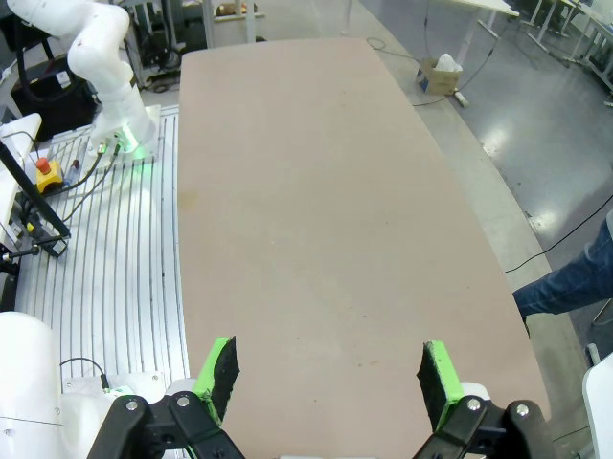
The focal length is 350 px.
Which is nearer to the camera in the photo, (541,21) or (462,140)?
(462,140)

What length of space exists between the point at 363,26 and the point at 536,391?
3.473 metres

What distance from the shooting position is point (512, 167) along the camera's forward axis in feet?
6.801

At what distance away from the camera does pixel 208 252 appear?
0.603 m

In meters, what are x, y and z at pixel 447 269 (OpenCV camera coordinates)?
(0.266, 0.054, 0.610)

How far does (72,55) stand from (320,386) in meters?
0.844

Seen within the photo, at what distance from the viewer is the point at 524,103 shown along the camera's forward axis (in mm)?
2513

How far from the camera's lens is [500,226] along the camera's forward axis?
1819 millimetres

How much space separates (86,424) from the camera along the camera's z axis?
328 millimetres

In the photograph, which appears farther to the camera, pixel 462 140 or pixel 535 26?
pixel 535 26

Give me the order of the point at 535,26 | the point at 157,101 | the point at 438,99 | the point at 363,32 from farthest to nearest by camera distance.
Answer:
the point at 535,26, the point at 363,32, the point at 438,99, the point at 157,101

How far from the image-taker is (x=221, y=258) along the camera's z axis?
1.965 ft

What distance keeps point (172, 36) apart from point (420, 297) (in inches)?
92.36

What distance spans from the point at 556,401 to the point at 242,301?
5.679 ft

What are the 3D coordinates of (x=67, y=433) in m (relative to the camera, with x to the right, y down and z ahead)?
(-0.273, 0.221, 0.278)

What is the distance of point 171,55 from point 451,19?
10.588ft

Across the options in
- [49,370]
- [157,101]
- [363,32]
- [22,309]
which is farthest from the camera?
[363,32]

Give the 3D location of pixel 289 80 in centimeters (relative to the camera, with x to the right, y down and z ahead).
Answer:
(-4.7, -43.8, 87.0)

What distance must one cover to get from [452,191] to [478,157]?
5.517ft

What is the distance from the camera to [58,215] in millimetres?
785

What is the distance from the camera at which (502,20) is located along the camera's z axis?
146.05 inches

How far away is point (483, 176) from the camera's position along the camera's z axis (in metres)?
2.004

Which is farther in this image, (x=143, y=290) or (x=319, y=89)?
(x=319, y=89)
